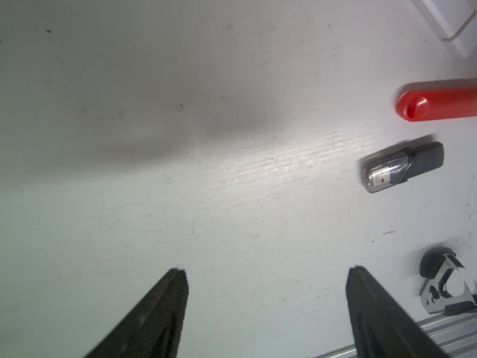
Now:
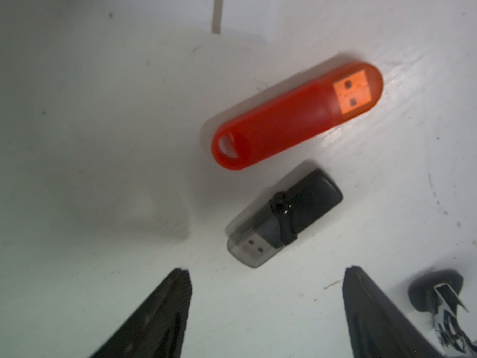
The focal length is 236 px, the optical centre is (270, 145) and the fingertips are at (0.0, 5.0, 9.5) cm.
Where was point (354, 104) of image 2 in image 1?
out of view
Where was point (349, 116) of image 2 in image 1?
[472, 114]
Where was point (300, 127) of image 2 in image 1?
[452, 109]
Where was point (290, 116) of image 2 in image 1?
[452, 101]
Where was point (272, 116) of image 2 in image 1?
[444, 97]
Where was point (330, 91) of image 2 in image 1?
[474, 96]
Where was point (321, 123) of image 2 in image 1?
[461, 111]
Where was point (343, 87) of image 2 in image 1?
out of view
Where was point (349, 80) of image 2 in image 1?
out of view
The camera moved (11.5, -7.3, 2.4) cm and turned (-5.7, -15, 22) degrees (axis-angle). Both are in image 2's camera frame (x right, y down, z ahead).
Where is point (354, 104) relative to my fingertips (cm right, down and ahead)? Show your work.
Same point in image 1: out of view, so can't triangulate
Estimated depth ≈ 8.2 cm
Right of the camera = (x − centre x) × depth ÷ focal length = (354 − 270) × 8.2 ÷ 236 = 2.9 cm
Down from the camera = (y − centre y) × depth ÷ focal length = (104 − 145) × 8.2 ÷ 236 = -1.4 cm
From the fingertips = (right, down, depth) − fingertips = (2.9, -1.4, 8.2) − (0.0, 5.0, 9.5) = (2.9, -6.4, -1.3) cm
Would the fingertips close on that exact spot? no
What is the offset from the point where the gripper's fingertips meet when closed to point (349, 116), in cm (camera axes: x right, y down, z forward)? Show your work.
Same point in image 1: (472, 114)
Lens distortion: small
Without the rotation = (472, 114) rotated by (5.7, 15, -22) degrees = (579, -41)
Shift in x = 579 − 349 = 230 px
Pixels from centre = 579 − 270 = 309 px
Depth = (focal length × move right − pixels from centre × move ahead) ÷ shift = (236 × 11.5 − 309 × 2.4) ÷ 230 = (2714 − 741.6) ÷ 230 = 1972.4 ÷ 230 = 8.6 cm
Right of the camera = (x − centre x) × depth ÷ focal length = (349 − 270) × 8.6 ÷ 236 = 2.9 cm
Down from the camera = (y − centre y) × depth ÷ focal length = (116 − 145) × 8.6 ÷ 236 = -1.1 cm
From the fingertips = (right, down, depth) − fingertips = (2.9, -1.1, 8.6) − (0.0, 5.0, 9.5) = (2.9, -6.1, -0.9) cm
Would the fingertips close on that exact spot? no
